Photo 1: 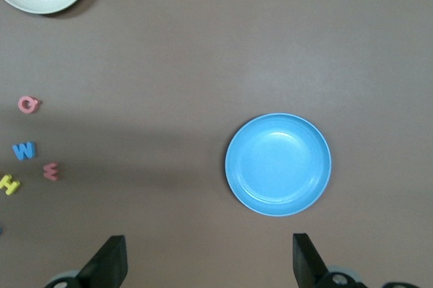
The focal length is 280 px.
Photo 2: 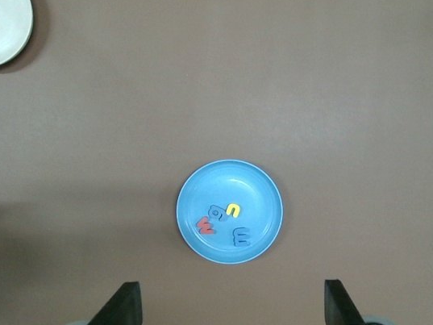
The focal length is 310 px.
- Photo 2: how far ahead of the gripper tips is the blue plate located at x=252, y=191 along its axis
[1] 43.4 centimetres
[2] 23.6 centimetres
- [1]
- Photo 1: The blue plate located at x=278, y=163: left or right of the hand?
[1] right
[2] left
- [1]
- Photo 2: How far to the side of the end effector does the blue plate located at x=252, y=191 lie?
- right 1.3 centimetres
